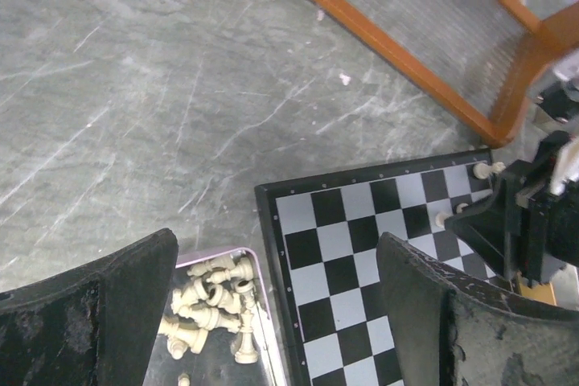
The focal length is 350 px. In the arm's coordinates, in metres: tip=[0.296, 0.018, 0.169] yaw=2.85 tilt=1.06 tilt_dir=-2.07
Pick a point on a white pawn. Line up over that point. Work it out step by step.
White pawn: at (241, 273)
Where the gripper would land: (218, 239)
Offset right in the picture ≈ 0.018 m
Offset up in the picture ≈ -0.027 m
Picture right, in the arm's axes = (cos(yaw), sin(yaw)) = (cos(2.85), sin(2.85)) = (-0.958, 0.287)
Picture up, in the arm's axes = (-sin(yaw), cos(yaw)) = (-0.287, -0.958)
Move = offset right · picture right + offset up · picture up = 0.018 · (-0.958, 0.287) + (-0.027) · (-0.287, -0.958) = (-0.009, 0.031) m
Target = tip + move = (0.296, 0.018) + (-0.009, 0.031) = (0.287, 0.049) m
Distance to move = √((-0.009)² + 0.031²) = 0.032 m
Already lined up (within 0.02 m)? 0.032 ≥ 0.02, so no
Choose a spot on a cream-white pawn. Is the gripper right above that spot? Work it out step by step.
Cream-white pawn: at (223, 299)
Where the gripper would land: (218, 239)
Offset right in the picture ≈ 0.003 m
Offset up in the picture ≈ -0.048 m
Picture right, in the arm's axes = (cos(yaw), sin(yaw)) = (cos(2.85), sin(2.85)) = (-0.958, 0.287)
Picture up, in the arm's axes = (-sin(yaw), cos(yaw)) = (-0.287, -0.958)
Move = offset right · picture right + offset up · picture up = 0.003 · (-0.958, 0.287) + (-0.048) · (-0.287, -0.958) = (0.011, 0.047) m
Target = tip + move = (0.296, 0.018) + (0.011, 0.047) = (0.307, 0.065) m
Distance to move = √(0.011² + 0.047²) = 0.048 m
Lined up (within 0.02 m)? 0.048 ≥ 0.02, so no
